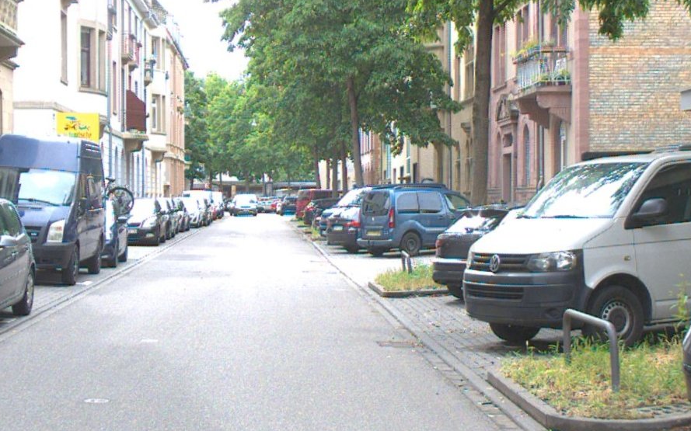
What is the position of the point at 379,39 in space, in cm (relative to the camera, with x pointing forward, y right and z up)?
(4589, 123, 615)

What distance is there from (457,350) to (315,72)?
41.0m

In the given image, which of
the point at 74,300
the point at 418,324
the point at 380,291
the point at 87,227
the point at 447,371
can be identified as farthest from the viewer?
the point at 87,227

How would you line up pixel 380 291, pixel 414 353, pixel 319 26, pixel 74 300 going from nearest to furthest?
1. pixel 414 353
2. pixel 74 300
3. pixel 380 291
4. pixel 319 26

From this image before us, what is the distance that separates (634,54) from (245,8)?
18.3 m

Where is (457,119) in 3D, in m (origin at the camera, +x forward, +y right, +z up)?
(54.39, 4.84, 3.95)

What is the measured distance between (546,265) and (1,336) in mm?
5957

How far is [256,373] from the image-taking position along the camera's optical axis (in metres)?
11.2

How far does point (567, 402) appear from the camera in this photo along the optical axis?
885 cm

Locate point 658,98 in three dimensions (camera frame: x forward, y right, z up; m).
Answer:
(34.14, 8.44, 3.03)

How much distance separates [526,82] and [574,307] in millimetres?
25132

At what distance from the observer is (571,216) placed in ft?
41.9

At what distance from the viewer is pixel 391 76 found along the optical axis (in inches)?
1774

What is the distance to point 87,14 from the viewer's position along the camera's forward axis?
44.3m

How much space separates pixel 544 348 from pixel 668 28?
2299 cm

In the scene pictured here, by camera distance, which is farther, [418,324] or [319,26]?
[319,26]

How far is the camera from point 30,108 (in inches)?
1517

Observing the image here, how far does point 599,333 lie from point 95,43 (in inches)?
1417

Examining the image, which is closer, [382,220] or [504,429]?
[504,429]

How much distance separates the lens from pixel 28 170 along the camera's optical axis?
22.0m

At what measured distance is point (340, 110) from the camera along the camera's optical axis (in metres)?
58.2

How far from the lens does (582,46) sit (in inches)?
1337

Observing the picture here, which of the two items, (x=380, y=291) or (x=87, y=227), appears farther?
(x=87, y=227)
